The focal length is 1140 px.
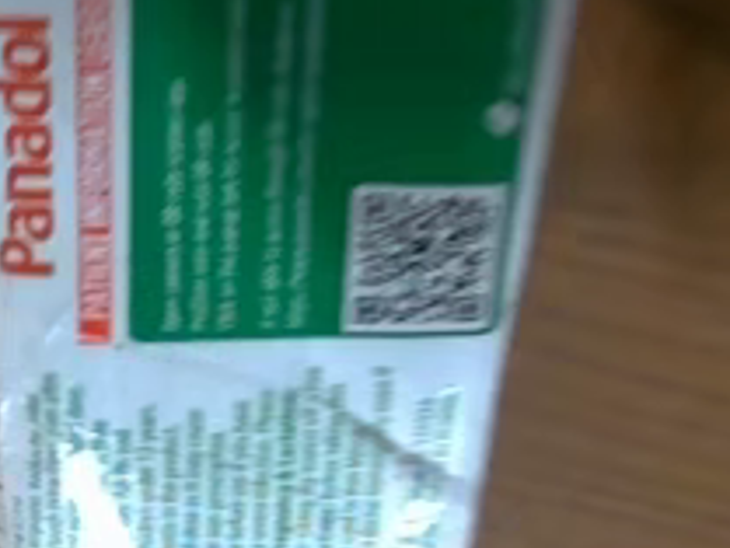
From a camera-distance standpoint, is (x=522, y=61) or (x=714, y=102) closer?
(x=522, y=61)

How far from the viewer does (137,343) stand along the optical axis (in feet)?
0.328

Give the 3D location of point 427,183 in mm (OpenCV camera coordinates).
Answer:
(5, -8, 102)

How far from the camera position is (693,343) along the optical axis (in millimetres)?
148

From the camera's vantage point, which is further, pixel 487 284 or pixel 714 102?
pixel 714 102

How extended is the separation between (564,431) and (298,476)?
0.051 m

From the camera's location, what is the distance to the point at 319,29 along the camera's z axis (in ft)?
0.312

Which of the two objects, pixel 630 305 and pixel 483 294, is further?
pixel 630 305

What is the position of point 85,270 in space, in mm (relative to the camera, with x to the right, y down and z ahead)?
(-24, 0, 96)

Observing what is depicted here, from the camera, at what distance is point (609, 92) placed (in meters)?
0.134

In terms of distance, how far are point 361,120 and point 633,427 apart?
0.070 meters

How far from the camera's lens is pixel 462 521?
4.59 inches

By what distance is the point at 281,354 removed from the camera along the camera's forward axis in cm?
10.4

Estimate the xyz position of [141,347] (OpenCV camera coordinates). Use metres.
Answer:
(-0.020, 0.007, 0.100)

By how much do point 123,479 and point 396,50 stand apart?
0.046 meters

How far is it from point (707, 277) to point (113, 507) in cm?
7.8

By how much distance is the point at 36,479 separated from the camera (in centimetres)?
10.4

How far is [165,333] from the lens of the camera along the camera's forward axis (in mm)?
100

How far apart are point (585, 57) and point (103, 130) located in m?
0.061

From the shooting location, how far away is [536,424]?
0.487 ft

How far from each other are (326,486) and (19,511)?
30 mm
